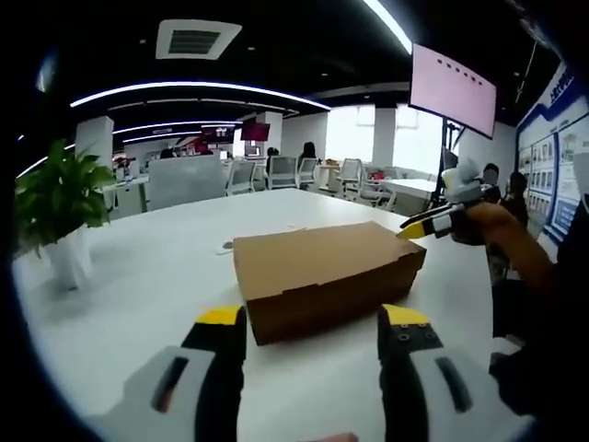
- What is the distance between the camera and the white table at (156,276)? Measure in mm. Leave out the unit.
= 299
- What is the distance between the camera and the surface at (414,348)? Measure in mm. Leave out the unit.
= 60
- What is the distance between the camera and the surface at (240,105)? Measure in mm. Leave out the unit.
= 4740
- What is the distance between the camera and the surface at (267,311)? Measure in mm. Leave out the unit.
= 190
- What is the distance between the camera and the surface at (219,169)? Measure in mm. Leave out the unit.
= 988
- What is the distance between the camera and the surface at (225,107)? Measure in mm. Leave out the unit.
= 4750
